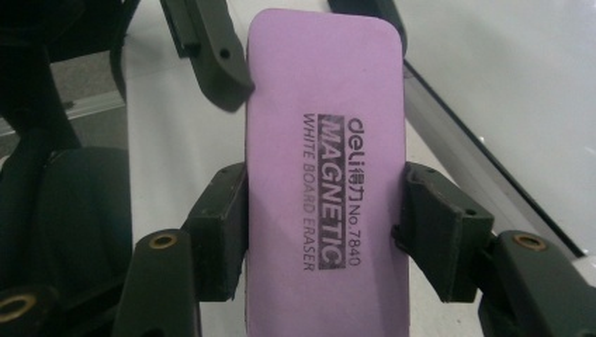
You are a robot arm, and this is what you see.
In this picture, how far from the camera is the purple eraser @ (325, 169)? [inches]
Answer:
The depth is 3.3 inches.
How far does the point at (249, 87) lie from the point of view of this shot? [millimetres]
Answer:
It's 82 millimetres away.
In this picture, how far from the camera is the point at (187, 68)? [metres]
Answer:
The point at (187, 68) sits about 0.255 metres away.
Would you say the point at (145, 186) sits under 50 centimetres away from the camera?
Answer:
yep
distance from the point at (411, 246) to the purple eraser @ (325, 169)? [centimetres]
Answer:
About 3.2 centimetres.
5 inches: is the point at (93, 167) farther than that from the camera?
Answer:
yep
